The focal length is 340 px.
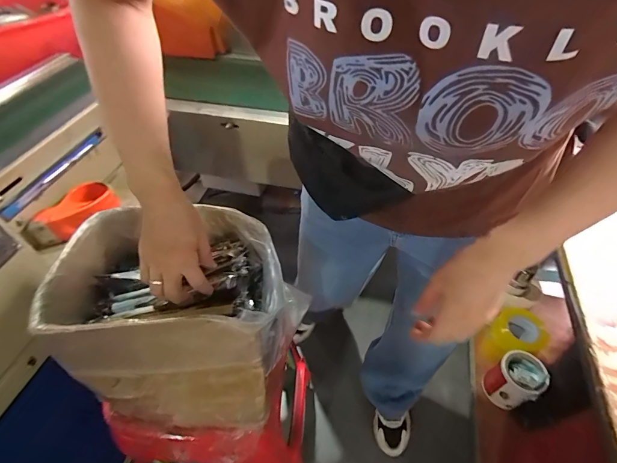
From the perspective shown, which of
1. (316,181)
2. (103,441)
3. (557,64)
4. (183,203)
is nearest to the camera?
(557,64)

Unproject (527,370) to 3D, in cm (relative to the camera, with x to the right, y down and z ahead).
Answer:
(54.7, 34.8, 84.1)

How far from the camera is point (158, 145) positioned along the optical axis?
1.207 feet

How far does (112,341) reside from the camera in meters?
0.401

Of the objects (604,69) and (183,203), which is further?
(183,203)

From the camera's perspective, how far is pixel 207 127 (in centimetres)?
102.8

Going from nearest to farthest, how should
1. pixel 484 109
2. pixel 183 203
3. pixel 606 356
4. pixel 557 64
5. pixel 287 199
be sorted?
1. pixel 557 64
2. pixel 484 109
3. pixel 183 203
4. pixel 606 356
5. pixel 287 199

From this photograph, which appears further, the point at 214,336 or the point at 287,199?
the point at 287,199

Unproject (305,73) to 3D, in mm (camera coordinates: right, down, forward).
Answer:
(-2, -106, 226)

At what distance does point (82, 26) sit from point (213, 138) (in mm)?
739

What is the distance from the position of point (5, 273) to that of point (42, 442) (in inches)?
25.79

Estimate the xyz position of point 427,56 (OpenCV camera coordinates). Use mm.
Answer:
(64, -95, 181)

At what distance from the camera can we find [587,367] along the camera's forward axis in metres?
0.502

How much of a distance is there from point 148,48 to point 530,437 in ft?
3.506

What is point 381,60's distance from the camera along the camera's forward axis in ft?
0.629

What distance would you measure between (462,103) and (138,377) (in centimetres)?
50.3

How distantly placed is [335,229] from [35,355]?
533 millimetres

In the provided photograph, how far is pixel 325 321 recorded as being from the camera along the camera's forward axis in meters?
1.190

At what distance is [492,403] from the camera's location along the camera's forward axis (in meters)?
0.914

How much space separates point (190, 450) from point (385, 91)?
622 mm

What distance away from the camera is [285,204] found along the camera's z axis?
63.38 inches

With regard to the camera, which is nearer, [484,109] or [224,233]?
[484,109]

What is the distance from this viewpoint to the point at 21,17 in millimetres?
1023
